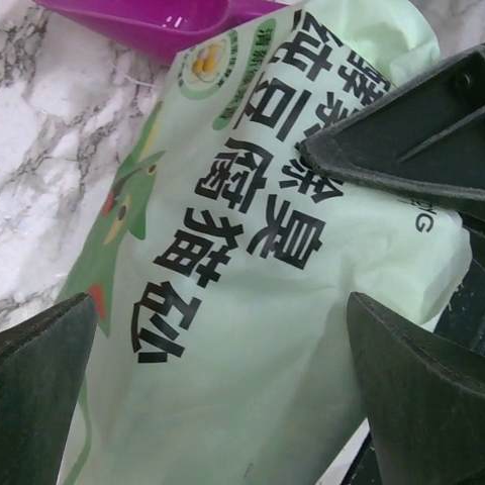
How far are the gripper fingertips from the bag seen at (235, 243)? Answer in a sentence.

The bag seen at (235, 243) sits 21 millimetres from the gripper's fingertips.

